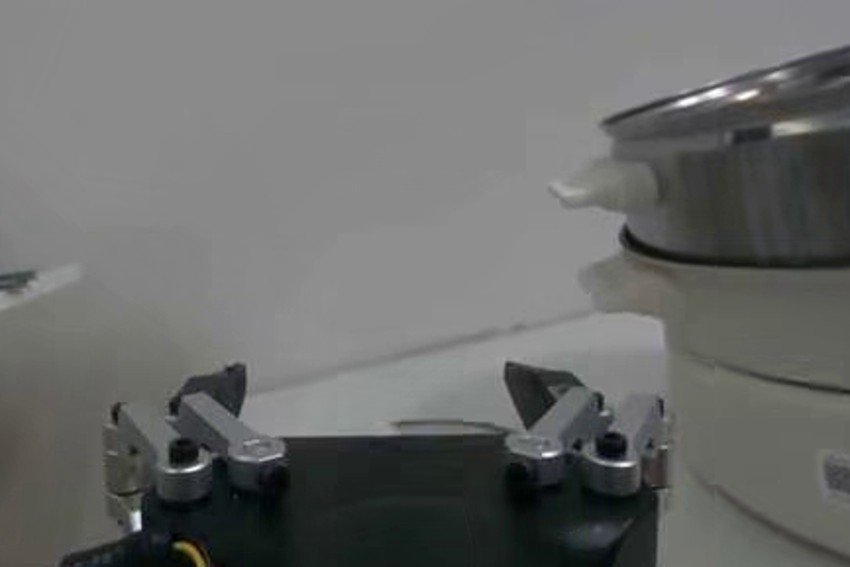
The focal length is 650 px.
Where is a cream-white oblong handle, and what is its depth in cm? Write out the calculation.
Position in the image: (615, 187)
Opposite edges: (559, 180), (658, 190)
Size in pixels = sqrt((658 - 559)^2 + (190 - 180)^2) = 100 px
Actual size ≈ 5.4 cm
Distance = focal length * actual size / size in pixels = 650 * 5.4 / 100 = 35.1 cm
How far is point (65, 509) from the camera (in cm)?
83.8
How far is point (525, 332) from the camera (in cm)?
72.2
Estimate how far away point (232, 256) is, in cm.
76.8
